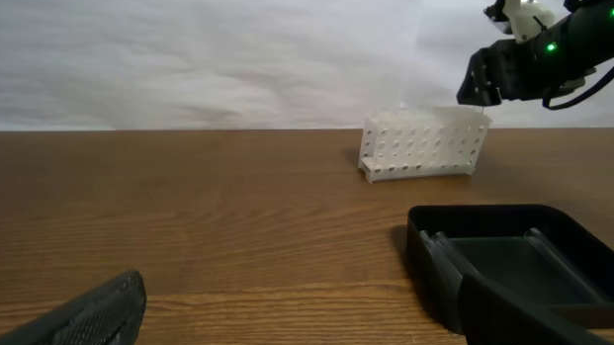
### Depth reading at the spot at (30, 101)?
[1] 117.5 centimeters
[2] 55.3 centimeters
[2]

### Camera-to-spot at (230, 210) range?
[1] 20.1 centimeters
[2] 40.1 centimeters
[2]

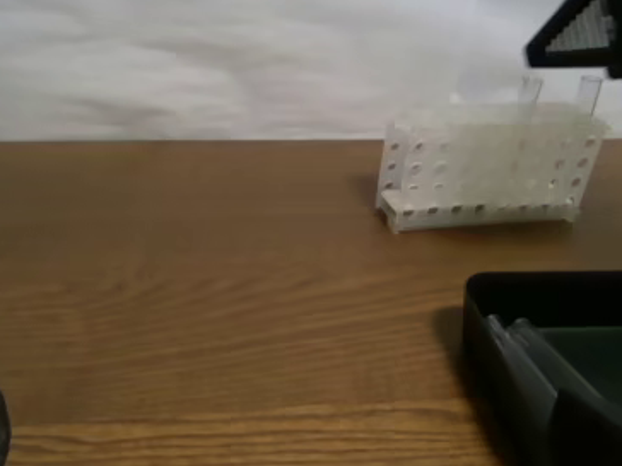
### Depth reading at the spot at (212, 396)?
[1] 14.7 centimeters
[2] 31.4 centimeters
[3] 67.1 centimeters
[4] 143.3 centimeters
[2]

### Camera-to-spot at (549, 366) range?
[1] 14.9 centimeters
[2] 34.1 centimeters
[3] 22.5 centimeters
[2]

